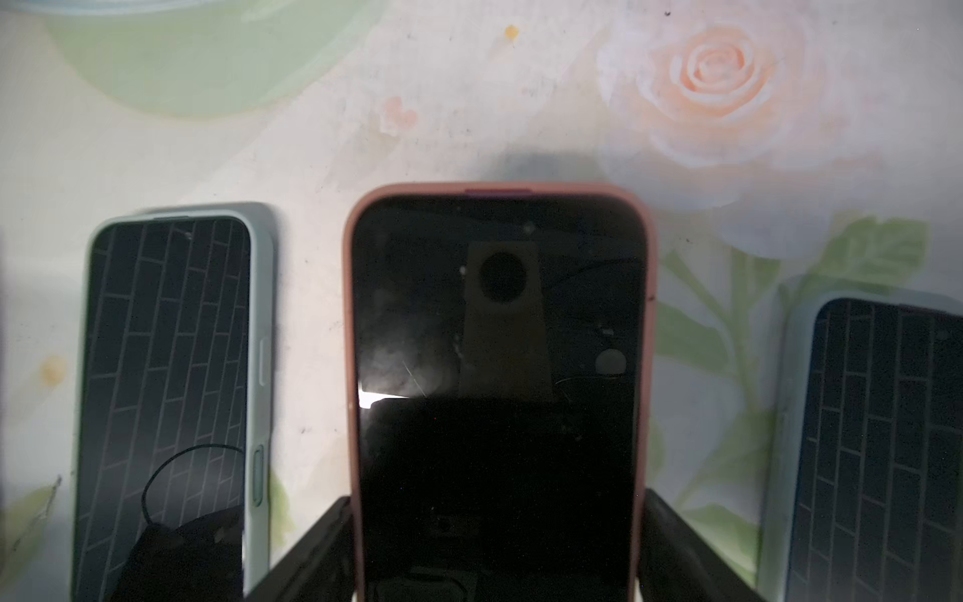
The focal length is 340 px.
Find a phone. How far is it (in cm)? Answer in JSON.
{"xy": [506, 469], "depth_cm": 8.1}
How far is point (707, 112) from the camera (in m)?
0.141
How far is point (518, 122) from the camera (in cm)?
14.6
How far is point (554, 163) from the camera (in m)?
0.143
